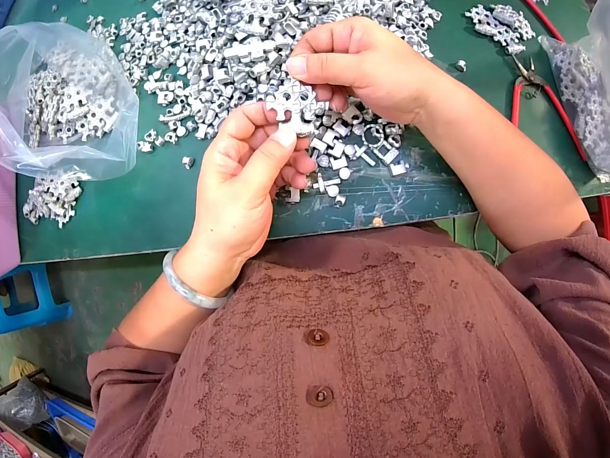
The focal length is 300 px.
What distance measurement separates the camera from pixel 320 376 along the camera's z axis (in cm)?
15.5

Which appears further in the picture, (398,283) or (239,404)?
(398,283)

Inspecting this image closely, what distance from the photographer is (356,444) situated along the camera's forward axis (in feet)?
0.414

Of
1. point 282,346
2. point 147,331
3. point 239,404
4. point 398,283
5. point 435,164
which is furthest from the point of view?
point 435,164

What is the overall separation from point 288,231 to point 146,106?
20.6 centimetres

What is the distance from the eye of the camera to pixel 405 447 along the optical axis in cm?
11.7

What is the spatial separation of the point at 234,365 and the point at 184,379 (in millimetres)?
41

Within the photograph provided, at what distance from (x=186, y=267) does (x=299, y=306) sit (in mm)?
91

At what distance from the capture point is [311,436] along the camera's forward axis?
0.434 ft

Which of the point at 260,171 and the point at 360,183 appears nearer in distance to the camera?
the point at 260,171

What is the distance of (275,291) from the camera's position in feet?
0.677

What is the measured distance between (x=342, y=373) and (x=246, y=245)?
0.350ft

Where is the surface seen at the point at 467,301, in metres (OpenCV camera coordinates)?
(0.107, 0.047, 0.171)

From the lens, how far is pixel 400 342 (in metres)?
0.163

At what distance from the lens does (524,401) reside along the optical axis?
112 millimetres

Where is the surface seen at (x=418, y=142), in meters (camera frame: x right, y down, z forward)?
(0.108, -0.080, 0.259)

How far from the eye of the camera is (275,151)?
0.633 feet

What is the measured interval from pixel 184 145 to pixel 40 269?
3.800 feet

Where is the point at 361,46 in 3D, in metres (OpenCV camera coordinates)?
(0.041, -0.119, 0.171)

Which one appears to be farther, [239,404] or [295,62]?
[295,62]

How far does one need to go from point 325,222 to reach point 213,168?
0.388 ft

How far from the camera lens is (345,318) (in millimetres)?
179

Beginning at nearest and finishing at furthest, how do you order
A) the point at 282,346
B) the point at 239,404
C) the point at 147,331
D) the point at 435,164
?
1. the point at 239,404
2. the point at 282,346
3. the point at 147,331
4. the point at 435,164
